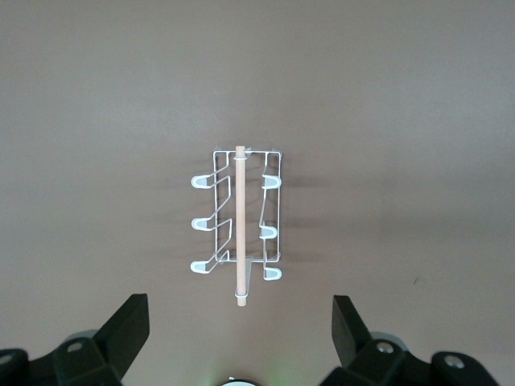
Are my finger tips less than 30 in off from the cup holder at (x=239, y=220)?
1: Yes 2: No
1
